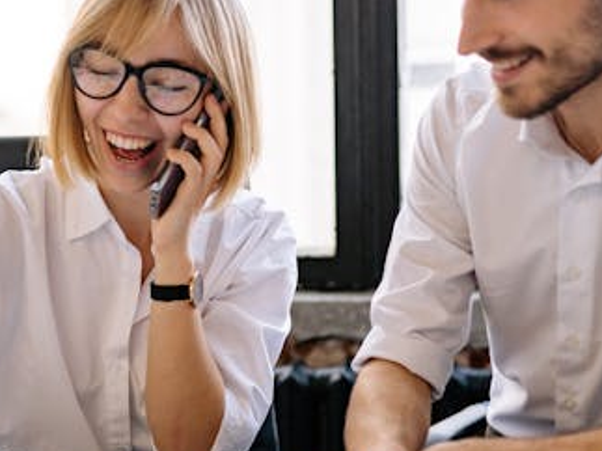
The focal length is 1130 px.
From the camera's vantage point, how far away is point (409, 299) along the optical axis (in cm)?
148

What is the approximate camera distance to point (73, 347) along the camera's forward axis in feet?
5.23

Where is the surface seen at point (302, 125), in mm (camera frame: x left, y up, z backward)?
(-3, 207, -2379)

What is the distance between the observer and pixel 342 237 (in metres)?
2.35

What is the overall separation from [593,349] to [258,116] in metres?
0.60

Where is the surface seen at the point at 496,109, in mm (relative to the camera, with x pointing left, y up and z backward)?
(-252, 150, -1486)

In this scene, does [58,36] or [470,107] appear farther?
[58,36]

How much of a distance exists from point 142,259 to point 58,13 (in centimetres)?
100

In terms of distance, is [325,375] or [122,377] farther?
[325,375]

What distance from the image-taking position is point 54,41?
2464 millimetres

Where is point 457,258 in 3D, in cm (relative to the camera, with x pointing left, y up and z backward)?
(-21, -4, -151)

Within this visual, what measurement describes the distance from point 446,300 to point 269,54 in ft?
3.34

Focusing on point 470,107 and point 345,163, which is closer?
point 470,107

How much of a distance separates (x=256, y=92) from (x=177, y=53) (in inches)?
6.5

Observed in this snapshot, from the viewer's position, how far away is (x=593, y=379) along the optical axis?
1424 mm

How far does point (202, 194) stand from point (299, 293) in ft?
2.57

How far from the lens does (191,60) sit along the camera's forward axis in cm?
158

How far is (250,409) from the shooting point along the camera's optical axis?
156cm

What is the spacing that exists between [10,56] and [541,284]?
1.45 meters

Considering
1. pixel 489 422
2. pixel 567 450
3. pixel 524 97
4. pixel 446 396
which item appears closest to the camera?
pixel 567 450

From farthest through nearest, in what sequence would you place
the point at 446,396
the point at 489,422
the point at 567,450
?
the point at 446,396 → the point at 489,422 → the point at 567,450

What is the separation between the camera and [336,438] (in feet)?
7.25

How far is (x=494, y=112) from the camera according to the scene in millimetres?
1489
